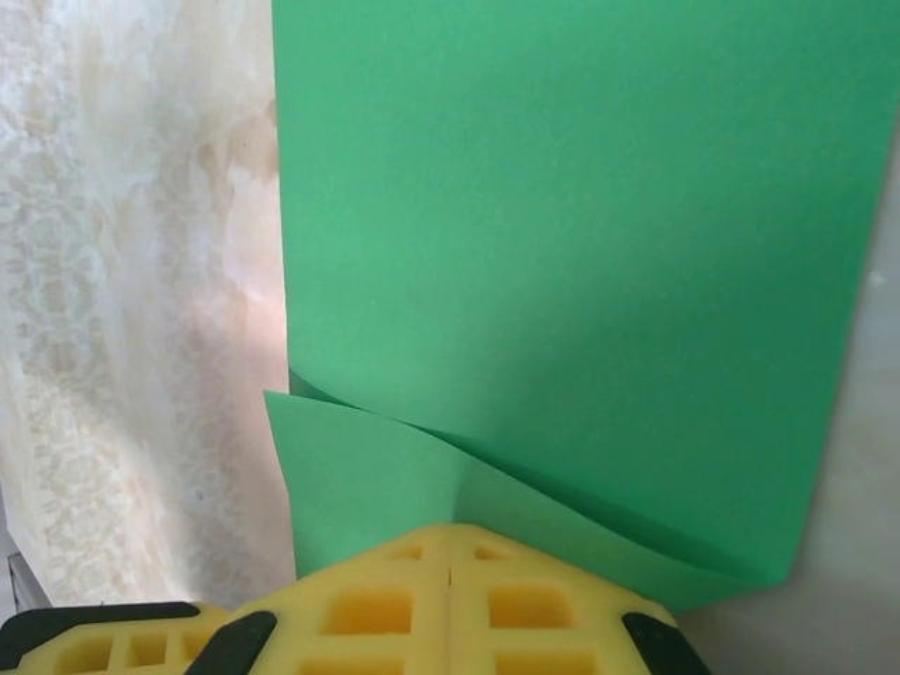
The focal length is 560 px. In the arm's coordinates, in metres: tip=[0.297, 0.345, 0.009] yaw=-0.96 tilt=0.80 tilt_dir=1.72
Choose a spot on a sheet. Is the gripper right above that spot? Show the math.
Sheet: pixel (563, 255)
Spot straight below the gripper: (462, 547)
Gap right in the image ≈ 0.019 m
Gap up in the image ≈ 0.049 m
Image right, in the arm's axes = (cos(yaw), sin(yaw)) = (cos(-0.96), sin(-0.96)) = (0.574, -0.819)
Image up, in the arm's axes = (-sin(yaw), cos(yaw)) = (0.819, 0.574)
Move = gap right × image right + gap up × image up = 0.019 × (0.574, -0.819) + 0.049 × (0.819, 0.574) = (0.051, 0.013) m
Goal = tip + move = (0.297, 0.345) + (0.051, 0.013) = (0.348, 0.358) m
Distance to move = √(0.051² + 0.013²) = 0.053 m
Lined up (within 0.02 m)? 0.053 ≥ 0.02, so no
